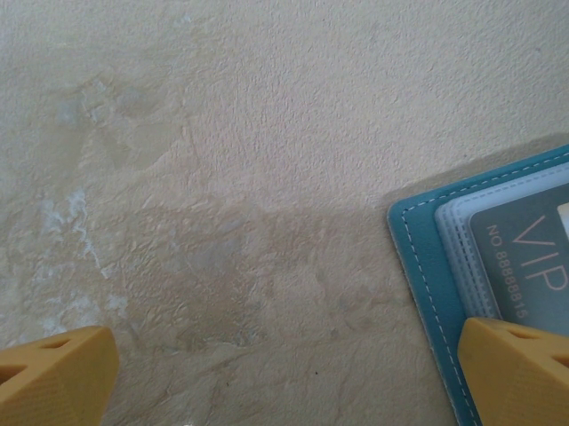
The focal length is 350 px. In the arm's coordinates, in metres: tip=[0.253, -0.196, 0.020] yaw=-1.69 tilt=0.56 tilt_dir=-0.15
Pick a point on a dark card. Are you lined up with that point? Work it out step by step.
Dark card: pixel (520, 234)
Where the gripper would land: (283, 332)
Error right in the image ≈ 0.062 m
Error up in the image ≈ 0.028 m
Image right, in the arm's axes = (cos(yaw), sin(yaw)) = (cos(-1.69), sin(-1.69)) = (-0.119, -0.993)
Image up, in the arm's axes = (-sin(yaw), cos(yaw)) = (0.993, -0.119)
Move = error right × image right + error up × image up = 0.062 × (-0.119, -0.993) + 0.028 × (0.993, -0.119) = (0.020, -0.065) m
New position = tip + move = (0.253, -0.196) + (0.020, -0.065) = (0.273, -0.261) m
Distance to move = √(0.020² + (-0.065)²) = 0.068 m
Lined up (within 0.02 m)? 0.068 ≥ 0.02, so no
